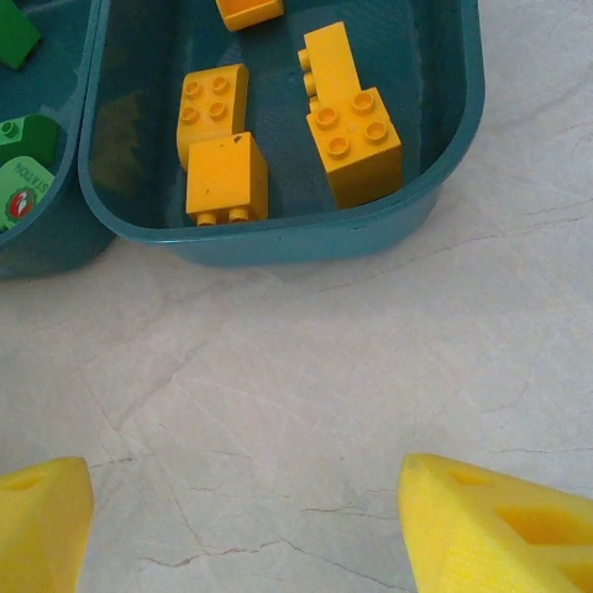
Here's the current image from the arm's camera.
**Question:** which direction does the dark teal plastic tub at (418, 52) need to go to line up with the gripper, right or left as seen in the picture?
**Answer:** Left

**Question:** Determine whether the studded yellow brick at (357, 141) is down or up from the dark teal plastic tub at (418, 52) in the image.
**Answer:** Down

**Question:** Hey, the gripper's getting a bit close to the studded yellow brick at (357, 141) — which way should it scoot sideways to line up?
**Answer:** Right

